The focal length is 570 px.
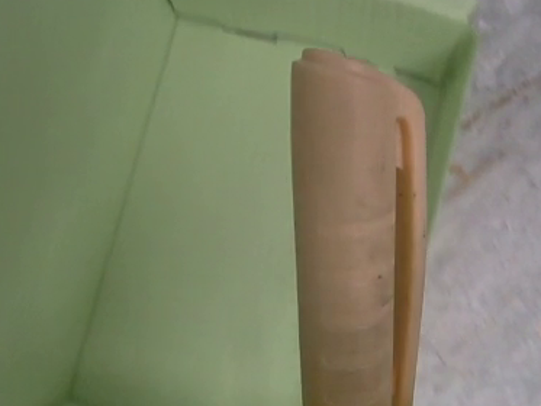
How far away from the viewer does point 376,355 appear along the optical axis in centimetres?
7.6

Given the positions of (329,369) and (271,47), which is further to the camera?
(271,47)

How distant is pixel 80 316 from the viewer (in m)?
0.20

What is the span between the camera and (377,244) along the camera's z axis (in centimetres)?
7.3

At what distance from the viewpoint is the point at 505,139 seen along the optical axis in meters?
0.20

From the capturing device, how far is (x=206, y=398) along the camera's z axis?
19.7 cm

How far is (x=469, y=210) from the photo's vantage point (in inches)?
7.67

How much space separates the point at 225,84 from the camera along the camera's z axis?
0.690ft

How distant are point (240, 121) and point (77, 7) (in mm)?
71

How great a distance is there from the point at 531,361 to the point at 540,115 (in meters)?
0.09

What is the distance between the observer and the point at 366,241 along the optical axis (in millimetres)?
72

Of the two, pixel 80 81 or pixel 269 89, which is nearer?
pixel 80 81

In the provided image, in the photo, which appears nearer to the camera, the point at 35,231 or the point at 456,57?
the point at 35,231

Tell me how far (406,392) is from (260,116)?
0.436 ft

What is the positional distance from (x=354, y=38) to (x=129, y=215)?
9.9cm

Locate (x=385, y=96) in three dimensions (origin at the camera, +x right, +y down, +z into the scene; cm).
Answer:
(1.5, -1.4, 7.2)

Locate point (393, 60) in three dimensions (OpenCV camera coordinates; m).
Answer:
(0.043, -0.050, 0.198)

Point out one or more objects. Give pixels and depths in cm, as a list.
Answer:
- paper box [203, 279]: 20.2 cm
- tan capped pen [354, 250]: 7.2 cm
